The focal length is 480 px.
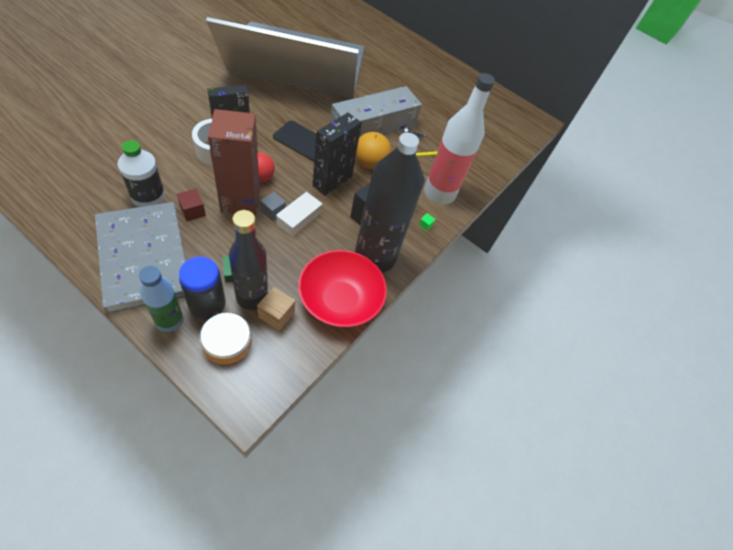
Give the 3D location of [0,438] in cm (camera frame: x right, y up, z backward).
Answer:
(-96.0, -42.9, -125.6)

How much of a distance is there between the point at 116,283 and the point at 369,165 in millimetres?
568

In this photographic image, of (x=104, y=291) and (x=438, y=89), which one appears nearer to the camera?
(x=104, y=291)

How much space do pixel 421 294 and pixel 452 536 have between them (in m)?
0.751

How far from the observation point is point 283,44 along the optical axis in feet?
3.448

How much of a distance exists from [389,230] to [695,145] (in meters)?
2.311

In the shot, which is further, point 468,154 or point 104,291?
point 468,154

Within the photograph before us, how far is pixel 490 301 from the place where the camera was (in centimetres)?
171.7

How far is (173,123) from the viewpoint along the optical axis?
3.607 ft

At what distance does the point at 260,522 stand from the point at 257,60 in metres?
1.156

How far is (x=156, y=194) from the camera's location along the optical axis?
3.121 ft

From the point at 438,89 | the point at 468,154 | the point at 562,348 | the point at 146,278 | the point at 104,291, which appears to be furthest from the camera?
the point at 562,348

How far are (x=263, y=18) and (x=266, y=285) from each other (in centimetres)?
92.2

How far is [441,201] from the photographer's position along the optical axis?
42.54 inches

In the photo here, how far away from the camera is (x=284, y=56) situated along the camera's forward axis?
1099 mm

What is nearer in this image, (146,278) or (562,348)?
(146,278)

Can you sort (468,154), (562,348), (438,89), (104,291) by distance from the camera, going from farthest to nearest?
1. (562,348)
2. (438,89)
3. (468,154)
4. (104,291)

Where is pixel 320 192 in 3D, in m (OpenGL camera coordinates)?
(-0.102, 0.180, -1.054)

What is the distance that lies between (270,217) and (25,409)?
93.1cm

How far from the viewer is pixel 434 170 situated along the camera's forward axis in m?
1.034

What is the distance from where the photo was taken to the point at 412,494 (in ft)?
4.377

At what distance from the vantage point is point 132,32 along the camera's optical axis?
1.249 metres

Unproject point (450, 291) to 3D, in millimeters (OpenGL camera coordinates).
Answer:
(300, -61, -1712)
